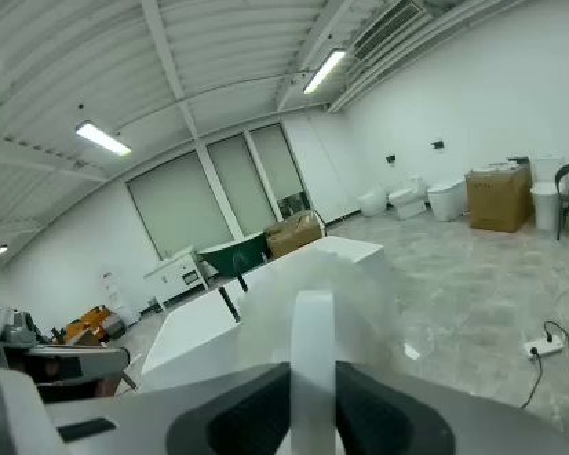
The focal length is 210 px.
[request] How much farther into the scene does pixel (150, 196) lie than pixel (431, 83)?
[reply] 159 cm
[request] I'd like to know the distance between pixel (267, 217) and pixel (189, 201).
[reply] 169 cm
[request] Pixel (389, 208) to pixel (166, 241), how far?
[reply] 481 cm
[request] Camera-to-pixel (166, 241) range?
[reply] 415 cm
[request] In this picture, how far from the camera is pixel (389, 208)?
[reply] 422 cm
[request] From where this photo was taken, how far away is pixel (221, 324)?
[reply] 138 cm
[request] What's the as-the-crow-flies distance from pixel (150, 196) to pixel (431, 83)?
[reply] 541 cm
[request] I need to know: is pixel (189, 201) over 200 cm from the camera?
[reply] yes
